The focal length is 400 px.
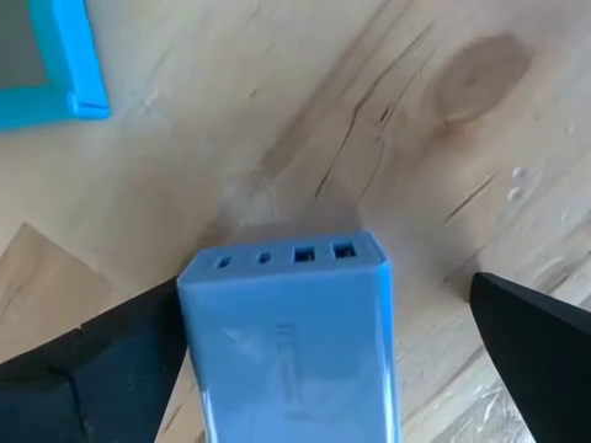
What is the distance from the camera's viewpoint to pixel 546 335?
7.8 cm

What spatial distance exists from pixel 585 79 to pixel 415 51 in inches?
1.52

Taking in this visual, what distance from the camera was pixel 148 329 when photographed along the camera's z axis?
0.080 metres

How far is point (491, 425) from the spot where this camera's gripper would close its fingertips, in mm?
62

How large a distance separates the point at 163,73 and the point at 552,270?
105 millimetres

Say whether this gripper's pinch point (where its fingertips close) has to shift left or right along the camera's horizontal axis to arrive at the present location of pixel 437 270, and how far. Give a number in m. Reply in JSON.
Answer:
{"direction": "right", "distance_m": 0.023}

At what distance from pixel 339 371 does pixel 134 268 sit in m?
0.056

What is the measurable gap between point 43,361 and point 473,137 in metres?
0.094

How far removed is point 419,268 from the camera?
10.0cm

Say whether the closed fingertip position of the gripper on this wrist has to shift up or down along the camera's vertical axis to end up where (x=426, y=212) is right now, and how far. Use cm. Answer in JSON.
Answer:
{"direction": "up", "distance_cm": 2.1}

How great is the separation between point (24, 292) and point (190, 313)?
5.4 centimetres

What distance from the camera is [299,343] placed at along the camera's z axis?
3.10 inches

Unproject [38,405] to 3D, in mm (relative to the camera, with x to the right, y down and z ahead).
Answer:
(-33, 24, 52)

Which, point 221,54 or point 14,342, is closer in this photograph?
point 221,54

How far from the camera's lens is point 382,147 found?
0.091m

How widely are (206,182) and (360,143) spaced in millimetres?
37

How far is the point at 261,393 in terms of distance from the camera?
0.266ft

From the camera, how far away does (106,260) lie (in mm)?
99

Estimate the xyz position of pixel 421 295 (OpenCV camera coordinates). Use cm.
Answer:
(3.3, 1.9, 10.3)

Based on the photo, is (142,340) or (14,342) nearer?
(142,340)

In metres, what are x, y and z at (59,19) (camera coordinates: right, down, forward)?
(-0.047, -0.041, 0.081)

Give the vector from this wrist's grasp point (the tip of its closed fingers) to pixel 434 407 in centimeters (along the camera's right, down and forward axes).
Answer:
(2.7, 3.5, 0.5)

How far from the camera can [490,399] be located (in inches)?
4.44

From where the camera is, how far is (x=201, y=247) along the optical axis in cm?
9.9
